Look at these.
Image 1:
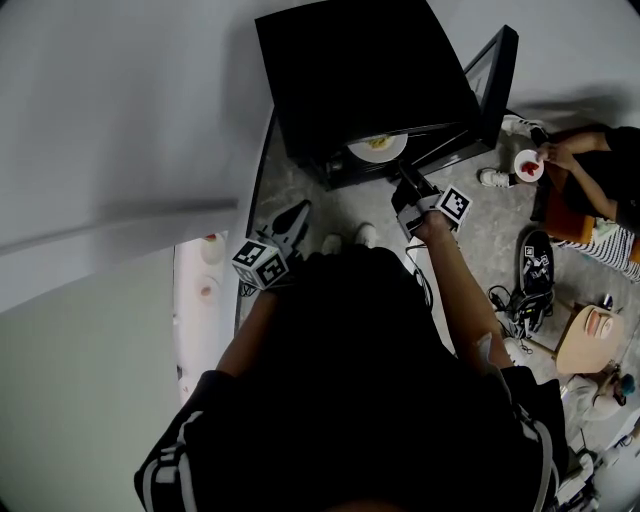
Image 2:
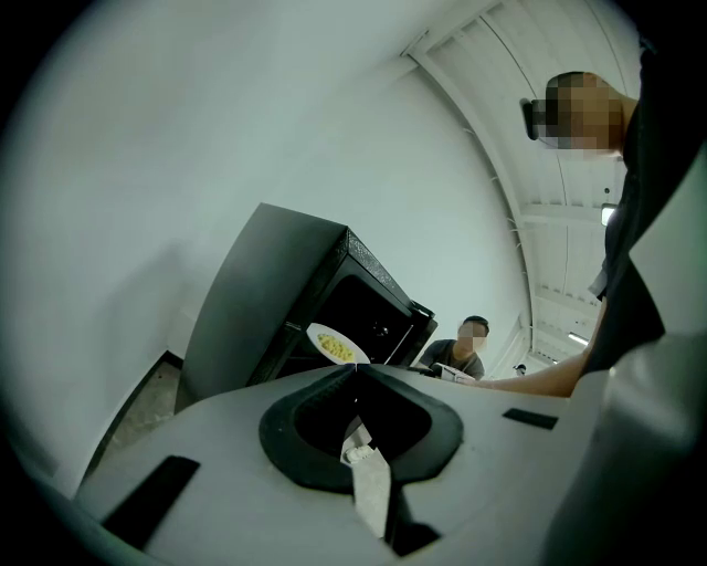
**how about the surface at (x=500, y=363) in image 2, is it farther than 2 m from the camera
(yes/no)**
yes

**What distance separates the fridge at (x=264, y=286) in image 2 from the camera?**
0.217 m

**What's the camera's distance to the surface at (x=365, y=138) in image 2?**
0.819 m

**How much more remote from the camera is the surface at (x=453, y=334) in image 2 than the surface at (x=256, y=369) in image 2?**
1.402 m

